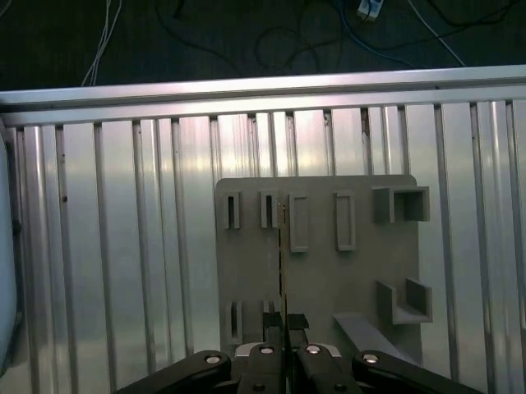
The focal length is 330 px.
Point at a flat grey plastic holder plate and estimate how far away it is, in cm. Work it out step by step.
Position in the image: (317, 272)
Opposite edges: (217, 271), (418, 267)
Size in the image = sqrt((418 - 217)**2 + (271 - 267)**2) = 201 px
Actual size ~ 20.6 cm
Distance from the camera = focal length * actual size / size in the image = 330 * 20.6 / 201 = 33.8 cm
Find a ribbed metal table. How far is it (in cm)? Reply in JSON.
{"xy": [123, 247], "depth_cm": 33.3}
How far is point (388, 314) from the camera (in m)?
0.307
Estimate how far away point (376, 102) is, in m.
0.342
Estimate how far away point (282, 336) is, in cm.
13.5
